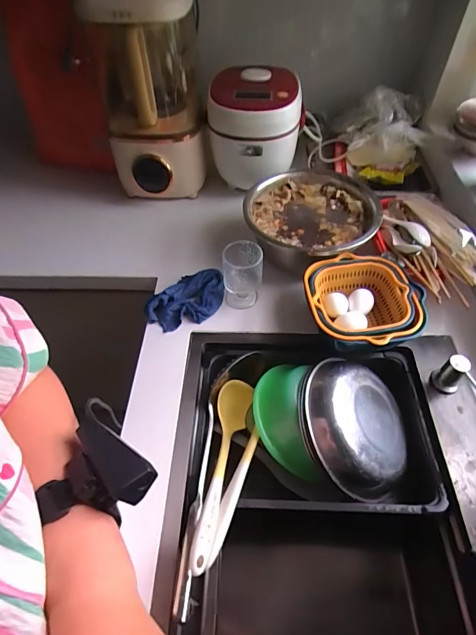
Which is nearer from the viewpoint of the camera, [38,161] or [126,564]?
[126,564]

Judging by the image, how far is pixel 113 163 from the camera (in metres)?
0.893

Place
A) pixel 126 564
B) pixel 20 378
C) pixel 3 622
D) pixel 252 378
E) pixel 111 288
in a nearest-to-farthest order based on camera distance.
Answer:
pixel 3 622, pixel 126 564, pixel 20 378, pixel 252 378, pixel 111 288

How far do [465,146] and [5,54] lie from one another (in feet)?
3.293

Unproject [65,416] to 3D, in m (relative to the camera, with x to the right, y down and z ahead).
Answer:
(-0.148, 0.085, 0.319)

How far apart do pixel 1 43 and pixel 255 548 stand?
1173 millimetres

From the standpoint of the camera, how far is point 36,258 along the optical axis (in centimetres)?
101.1

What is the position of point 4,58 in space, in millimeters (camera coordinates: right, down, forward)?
(-488, -541, 774)

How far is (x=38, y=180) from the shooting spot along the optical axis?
98.0cm

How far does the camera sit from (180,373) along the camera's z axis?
667 mm

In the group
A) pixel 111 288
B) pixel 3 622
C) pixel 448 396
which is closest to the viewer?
pixel 3 622

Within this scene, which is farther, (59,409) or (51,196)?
(51,196)

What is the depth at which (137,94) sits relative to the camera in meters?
0.776

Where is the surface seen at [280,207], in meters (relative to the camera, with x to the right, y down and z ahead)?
(0.085, -0.221, 0.748)

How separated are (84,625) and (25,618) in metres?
0.033

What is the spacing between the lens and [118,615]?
220 millimetres

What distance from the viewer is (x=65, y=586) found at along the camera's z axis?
0.742 feet

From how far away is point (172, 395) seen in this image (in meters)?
0.669

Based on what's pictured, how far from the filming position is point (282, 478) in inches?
22.59

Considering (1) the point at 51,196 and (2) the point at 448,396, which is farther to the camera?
(1) the point at 51,196

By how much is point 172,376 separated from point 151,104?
1.899 feet

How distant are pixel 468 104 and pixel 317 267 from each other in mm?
462

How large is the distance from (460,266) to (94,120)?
2.666ft
